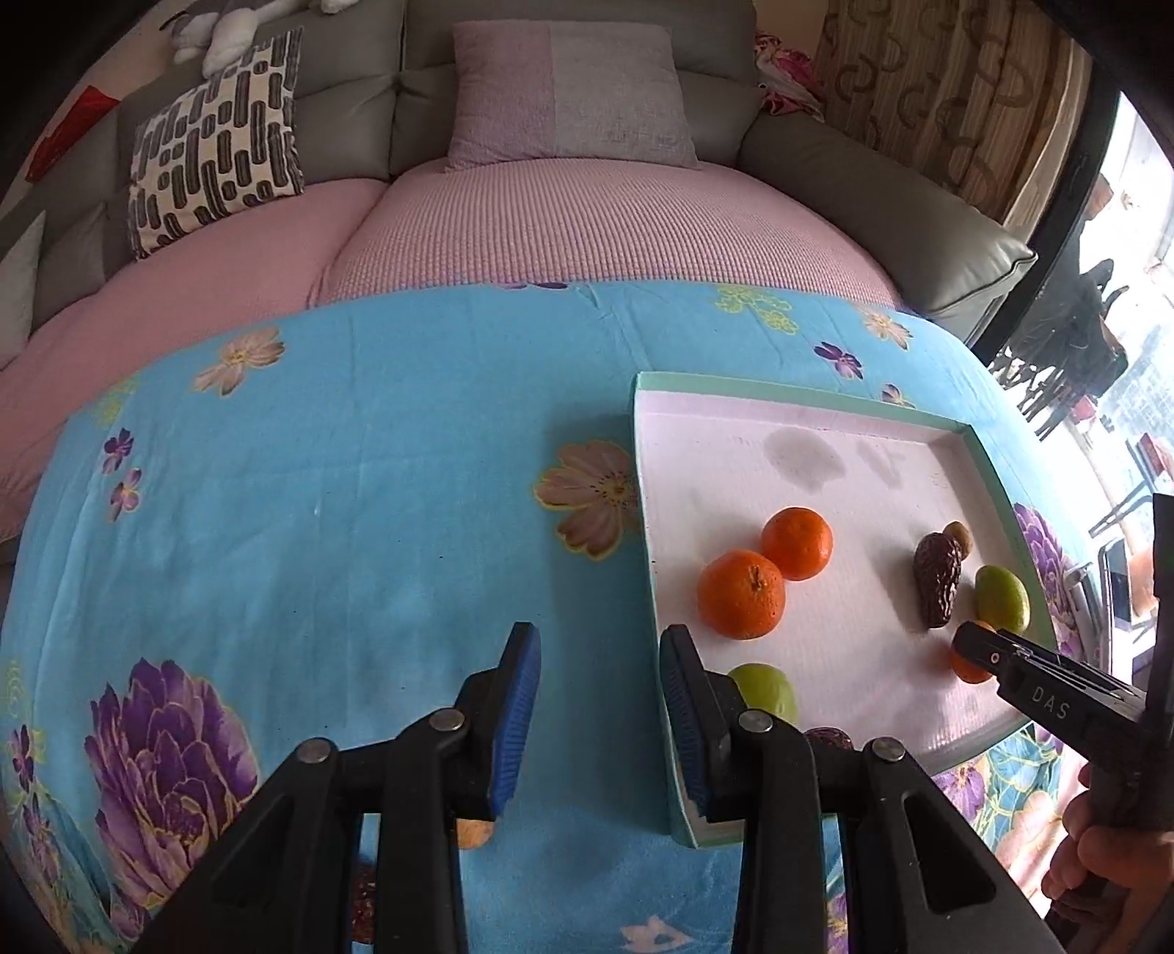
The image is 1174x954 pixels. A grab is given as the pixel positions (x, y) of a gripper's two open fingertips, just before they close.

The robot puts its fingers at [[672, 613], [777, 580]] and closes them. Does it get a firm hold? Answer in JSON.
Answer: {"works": true}

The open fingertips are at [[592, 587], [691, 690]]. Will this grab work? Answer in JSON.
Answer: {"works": false, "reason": "misses"}

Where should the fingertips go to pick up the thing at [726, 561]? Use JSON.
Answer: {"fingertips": [[686, 558], [776, 654]]}

